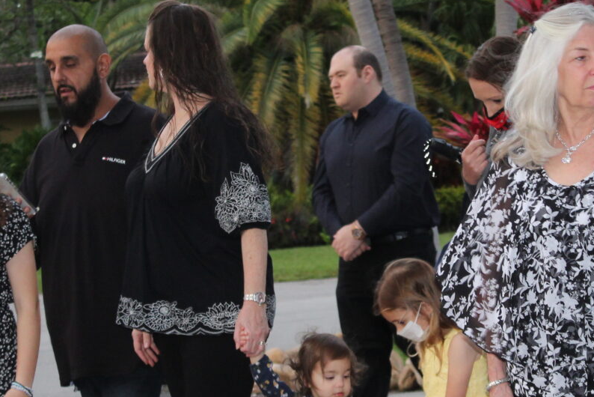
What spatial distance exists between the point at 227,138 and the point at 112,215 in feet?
2.55

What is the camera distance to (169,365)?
5145 millimetres

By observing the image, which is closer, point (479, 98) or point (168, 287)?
point (168, 287)

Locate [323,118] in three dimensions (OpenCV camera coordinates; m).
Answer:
(0.55, -1.64, 29.80)

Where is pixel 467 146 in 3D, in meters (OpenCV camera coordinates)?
(0.73, -0.22, 6.12)

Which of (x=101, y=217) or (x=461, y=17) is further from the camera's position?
(x=461, y=17)

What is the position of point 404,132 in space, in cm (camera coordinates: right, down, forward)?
(56, -35, 752)

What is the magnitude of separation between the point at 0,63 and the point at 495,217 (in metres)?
34.8

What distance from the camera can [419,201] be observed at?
7.47 m

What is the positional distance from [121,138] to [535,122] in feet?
7.54

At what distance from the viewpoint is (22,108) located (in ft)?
131

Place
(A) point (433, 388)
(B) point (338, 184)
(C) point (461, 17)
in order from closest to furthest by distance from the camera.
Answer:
1. (A) point (433, 388)
2. (B) point (338, 184)
3. (C) point (461, 17)

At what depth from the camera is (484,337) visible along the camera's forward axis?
3.95 metres

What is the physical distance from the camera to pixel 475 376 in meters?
4.95

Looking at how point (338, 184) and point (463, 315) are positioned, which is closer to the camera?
point (463, 315)

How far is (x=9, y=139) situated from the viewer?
41074mm

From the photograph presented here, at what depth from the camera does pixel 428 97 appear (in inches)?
1195

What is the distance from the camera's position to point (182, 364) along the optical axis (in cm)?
506

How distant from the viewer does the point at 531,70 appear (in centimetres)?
394

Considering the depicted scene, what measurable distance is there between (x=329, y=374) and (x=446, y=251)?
103 centimetres

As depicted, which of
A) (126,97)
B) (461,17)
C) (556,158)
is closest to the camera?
(556,158)

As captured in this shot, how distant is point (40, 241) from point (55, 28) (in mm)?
32778

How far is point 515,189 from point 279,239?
26.6 meters
